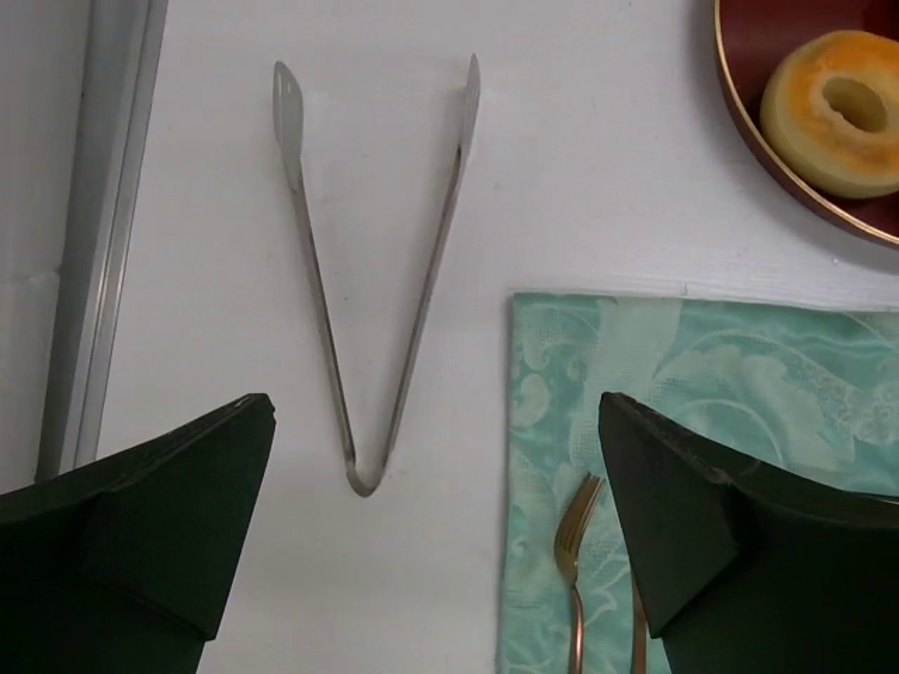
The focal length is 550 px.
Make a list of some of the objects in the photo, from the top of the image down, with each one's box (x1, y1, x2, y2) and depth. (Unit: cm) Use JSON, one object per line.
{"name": "bread ring", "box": [761, 31, 899, 198], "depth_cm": 29.6}
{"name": "metal tongs", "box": [273, 55, 480, 497], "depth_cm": 37.7}
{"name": "green cloth placemat", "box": [499, 293, 899, 674], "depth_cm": 31.2}
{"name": "fork", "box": [555, 475, 605, 674], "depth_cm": 31.6}

